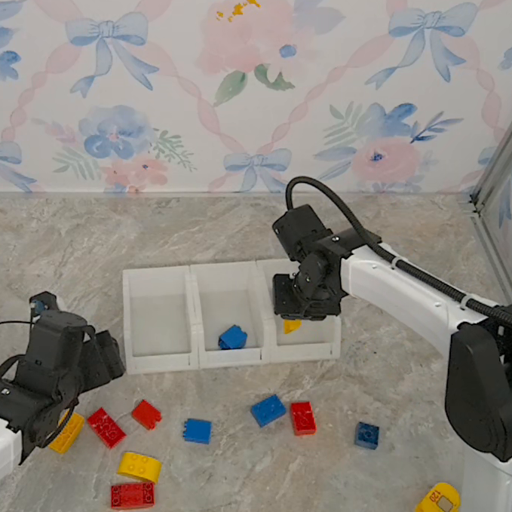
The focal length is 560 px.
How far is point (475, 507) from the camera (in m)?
0.616
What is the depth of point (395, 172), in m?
1.224
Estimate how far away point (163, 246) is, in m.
1.152
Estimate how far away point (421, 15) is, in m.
0.960
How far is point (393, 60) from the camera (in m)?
1.023
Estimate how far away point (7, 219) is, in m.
1.196
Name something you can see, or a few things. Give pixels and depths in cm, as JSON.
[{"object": "long red lego brick", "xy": [108, 429], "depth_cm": 88.9}, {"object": "yellow printed lego piece", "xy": [438, 508], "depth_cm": 80.1}, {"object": "dark blue lego brick", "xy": [367, 436], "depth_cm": 88.2}, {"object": "red lego brick", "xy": [301, 412], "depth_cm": 91.1}, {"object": "blue lego brick", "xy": [194, 430], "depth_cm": 90.7}, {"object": "yellow lego brick", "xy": [148, 467], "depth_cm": 85.3}]
